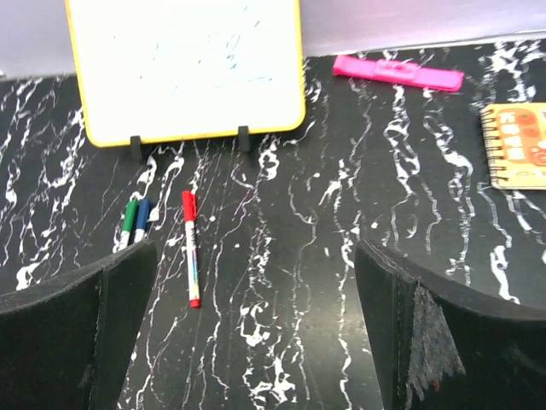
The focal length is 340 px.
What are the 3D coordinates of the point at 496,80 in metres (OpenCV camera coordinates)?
(0.273, -0.156, 0.406)

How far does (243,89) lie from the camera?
1.340 feet

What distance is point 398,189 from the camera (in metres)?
0.38

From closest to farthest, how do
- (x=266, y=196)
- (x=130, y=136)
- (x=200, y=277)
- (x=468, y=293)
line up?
(x=468, y=293)
(x=200, y=277)
(x=266, y=196)
(x=130, y=136)

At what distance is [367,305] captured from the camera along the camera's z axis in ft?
0.43

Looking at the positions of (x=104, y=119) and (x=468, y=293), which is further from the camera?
(x=104, y=119)

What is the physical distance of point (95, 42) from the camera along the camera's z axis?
43.1cm

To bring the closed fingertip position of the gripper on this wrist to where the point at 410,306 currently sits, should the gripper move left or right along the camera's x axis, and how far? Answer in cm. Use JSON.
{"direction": "right", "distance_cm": 4.6}

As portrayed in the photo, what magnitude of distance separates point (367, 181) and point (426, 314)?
0.32m

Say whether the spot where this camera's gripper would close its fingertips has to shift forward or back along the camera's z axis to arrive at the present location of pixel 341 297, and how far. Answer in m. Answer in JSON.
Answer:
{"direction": "forward", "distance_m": 0.193}

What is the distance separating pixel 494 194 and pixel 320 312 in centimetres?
22.2

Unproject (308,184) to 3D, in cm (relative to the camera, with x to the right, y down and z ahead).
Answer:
(4.1, -2.9, 40.1)

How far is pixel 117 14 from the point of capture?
0.42 meters

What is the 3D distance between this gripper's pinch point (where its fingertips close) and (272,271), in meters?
0.22

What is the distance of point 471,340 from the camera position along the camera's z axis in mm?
66

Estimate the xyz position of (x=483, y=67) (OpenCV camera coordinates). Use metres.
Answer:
(0.263, -0.176, 0.417)

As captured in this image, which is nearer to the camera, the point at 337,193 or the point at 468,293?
the point at 468,293

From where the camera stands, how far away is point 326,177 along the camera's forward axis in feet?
1.31

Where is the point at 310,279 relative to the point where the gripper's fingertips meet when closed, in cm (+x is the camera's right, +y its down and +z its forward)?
(4.8, 5.9, 20.6)

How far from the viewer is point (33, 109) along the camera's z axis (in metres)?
0.56

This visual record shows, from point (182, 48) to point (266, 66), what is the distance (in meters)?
0.11

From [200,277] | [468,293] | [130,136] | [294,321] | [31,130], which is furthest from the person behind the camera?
[31,130]

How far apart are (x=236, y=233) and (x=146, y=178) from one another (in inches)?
6.23

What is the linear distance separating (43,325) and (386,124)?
410mm

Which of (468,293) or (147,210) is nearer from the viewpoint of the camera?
(468,293)

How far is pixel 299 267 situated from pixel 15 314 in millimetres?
311

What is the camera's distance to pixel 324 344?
327 mm
